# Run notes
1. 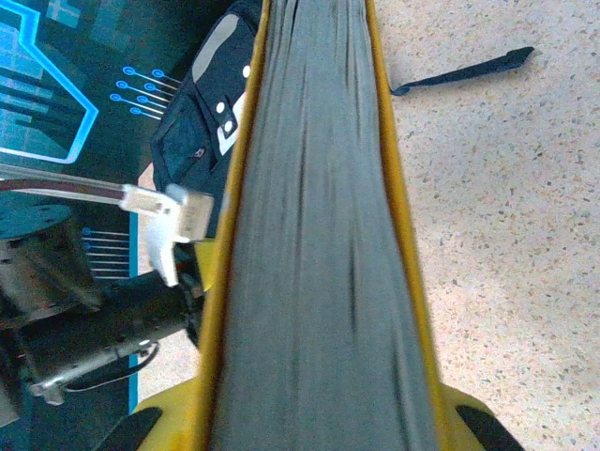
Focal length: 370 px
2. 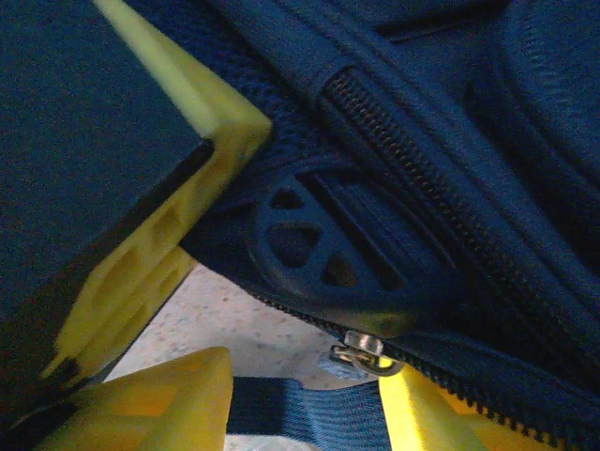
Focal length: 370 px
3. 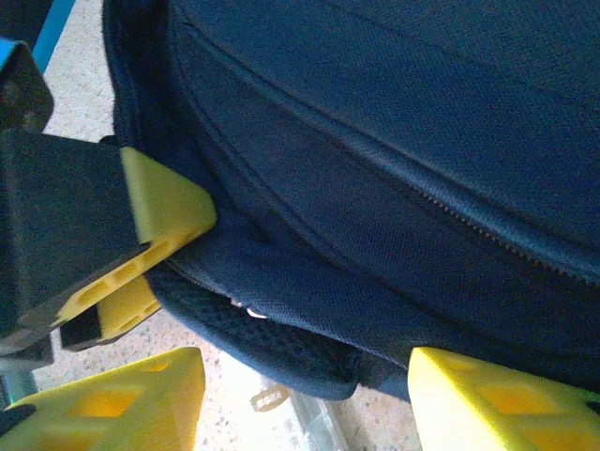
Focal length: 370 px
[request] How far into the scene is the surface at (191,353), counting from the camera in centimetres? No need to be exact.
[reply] It's roughly 9 cm from the lens.
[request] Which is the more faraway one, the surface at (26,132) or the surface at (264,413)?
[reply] Probably the surface at (264,413).
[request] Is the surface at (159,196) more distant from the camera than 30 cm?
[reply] Nope.
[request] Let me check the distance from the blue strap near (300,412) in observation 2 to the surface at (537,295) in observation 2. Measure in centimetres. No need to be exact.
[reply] I get 11 cm.
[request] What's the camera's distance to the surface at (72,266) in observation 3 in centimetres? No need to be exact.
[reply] The camera is 10 cm from the surface at (72,266) in observation 3.
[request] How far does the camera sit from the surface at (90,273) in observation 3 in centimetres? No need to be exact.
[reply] Its depth is about 10 cm.
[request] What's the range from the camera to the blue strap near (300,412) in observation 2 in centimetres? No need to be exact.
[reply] Estimated at 14 cm.
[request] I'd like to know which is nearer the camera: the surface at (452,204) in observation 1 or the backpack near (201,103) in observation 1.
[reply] The surface at (452,204) in observation 1 sits closer.
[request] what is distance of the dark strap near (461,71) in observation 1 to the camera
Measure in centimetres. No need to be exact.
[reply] Maybe 28 cm.
